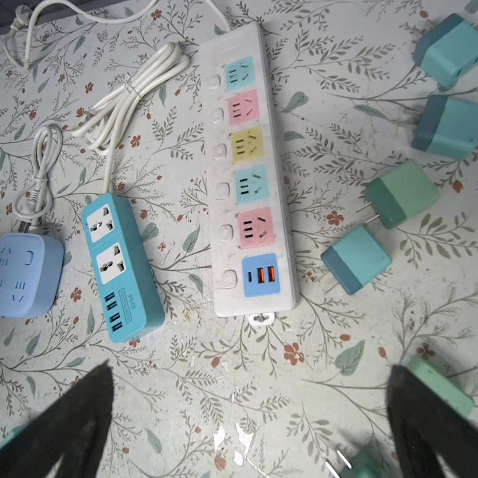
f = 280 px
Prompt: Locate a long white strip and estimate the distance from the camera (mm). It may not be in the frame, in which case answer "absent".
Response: <250, 171>, 285mm

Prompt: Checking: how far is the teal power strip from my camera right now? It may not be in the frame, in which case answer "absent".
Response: About 313mm

